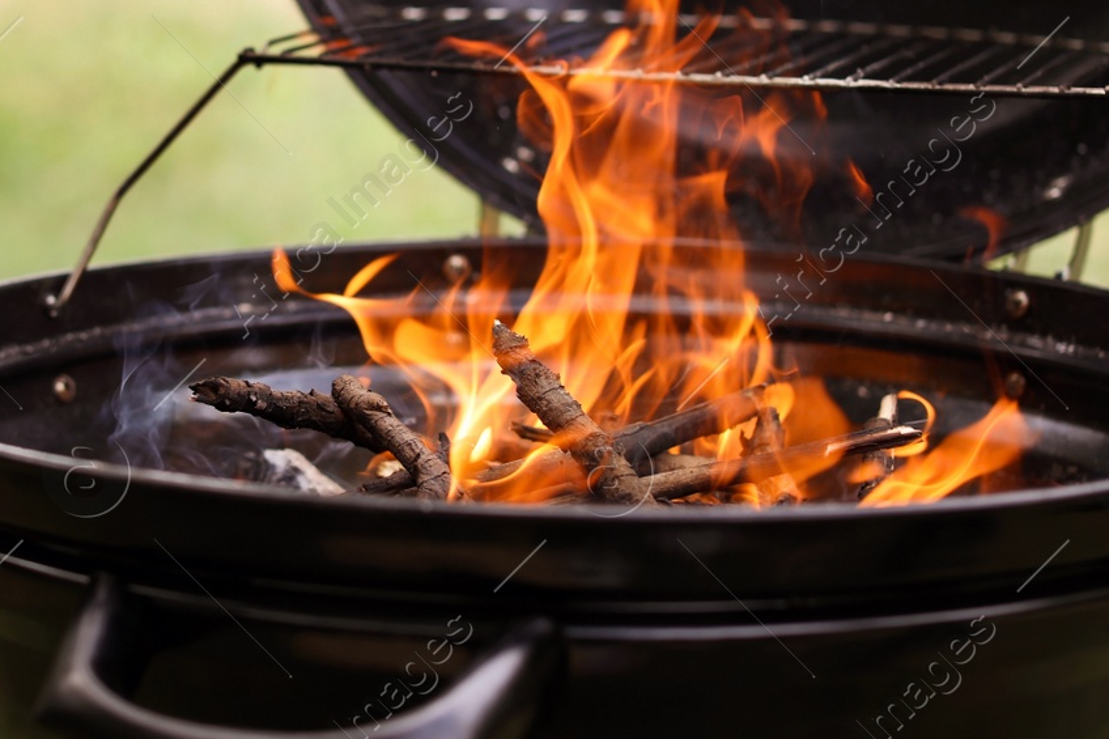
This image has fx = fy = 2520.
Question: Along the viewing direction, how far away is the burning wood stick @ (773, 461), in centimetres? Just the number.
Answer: 94.2

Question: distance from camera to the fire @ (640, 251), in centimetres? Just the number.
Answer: 108.4

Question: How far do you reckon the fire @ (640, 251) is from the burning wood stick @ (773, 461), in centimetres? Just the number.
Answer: 16.4

